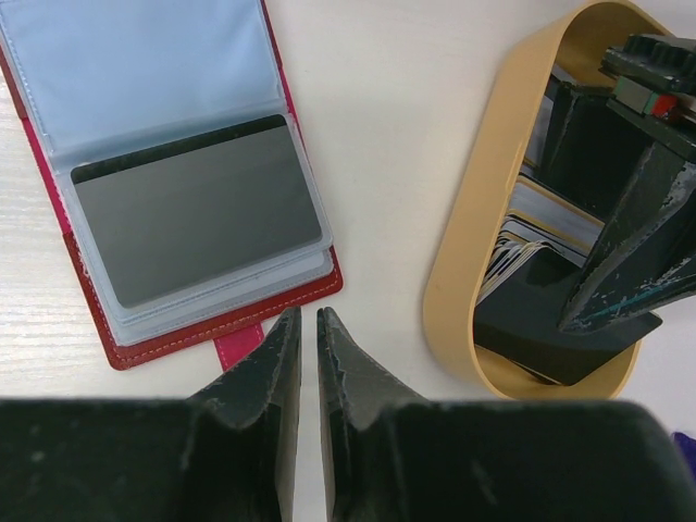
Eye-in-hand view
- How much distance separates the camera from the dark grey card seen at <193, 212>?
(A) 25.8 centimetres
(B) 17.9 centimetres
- (B)
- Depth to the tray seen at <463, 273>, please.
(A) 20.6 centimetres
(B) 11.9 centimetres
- (A)
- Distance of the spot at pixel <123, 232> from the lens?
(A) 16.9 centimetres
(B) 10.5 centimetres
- (A)
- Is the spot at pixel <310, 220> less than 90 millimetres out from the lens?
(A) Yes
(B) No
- (B)
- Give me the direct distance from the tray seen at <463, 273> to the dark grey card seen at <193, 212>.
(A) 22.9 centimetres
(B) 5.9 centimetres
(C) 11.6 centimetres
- (C)
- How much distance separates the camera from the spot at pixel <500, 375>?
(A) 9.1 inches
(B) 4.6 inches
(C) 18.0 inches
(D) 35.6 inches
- (A)
